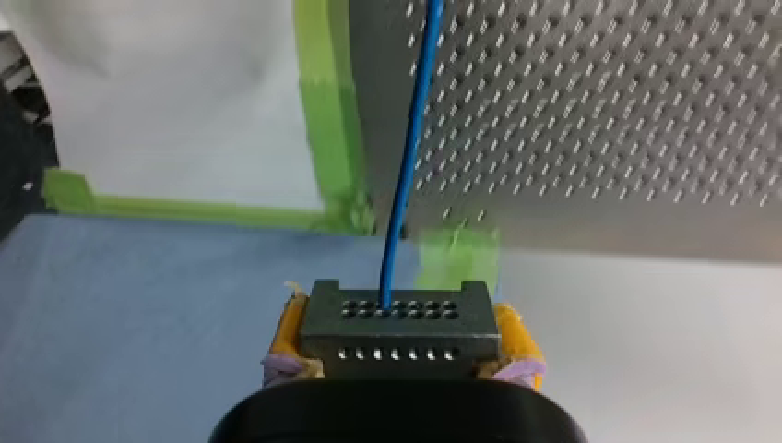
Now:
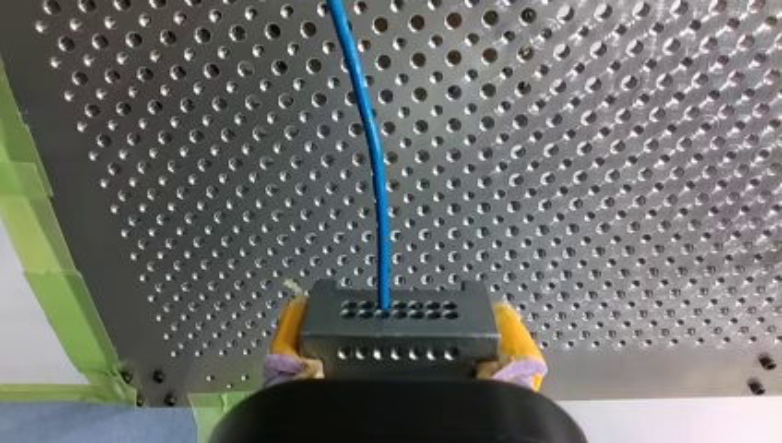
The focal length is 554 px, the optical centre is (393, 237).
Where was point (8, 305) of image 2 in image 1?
[272, 119]
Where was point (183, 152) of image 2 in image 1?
out of view
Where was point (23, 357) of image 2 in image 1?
[271, 177]
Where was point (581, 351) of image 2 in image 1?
out of view
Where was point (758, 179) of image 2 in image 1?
out of view
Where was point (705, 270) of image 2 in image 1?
out of view
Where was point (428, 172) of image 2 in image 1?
out of view
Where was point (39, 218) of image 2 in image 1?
[331, 20]
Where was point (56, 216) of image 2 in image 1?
[348, 18]
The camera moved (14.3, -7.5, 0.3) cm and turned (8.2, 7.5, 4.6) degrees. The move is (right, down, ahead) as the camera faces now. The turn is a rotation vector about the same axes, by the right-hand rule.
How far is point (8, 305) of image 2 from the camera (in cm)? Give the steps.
Same point in image 1: (272, 119)
Lens distortion: small
Corrected for the turn = (272, 119) rotated by (-8.2, -7.5, -4.6) degrees = (190, 210)
Disparity in x = 190 - 8 = 182 px
Pixels from centre = 190 - 393 = -203 px
Depth = (focal length * move right - pixels from centre * move ahead) / disparity = (554 * 14.3 - (-203) * 0.3) / 182 = (7922.2 - (-60.9)) / 182 = 7983.1 / 182 = 43.9 cm
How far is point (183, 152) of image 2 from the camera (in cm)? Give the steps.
Same point in image 1: out of view, so can't triangulate
Depth by eye ~ 35.8 cm
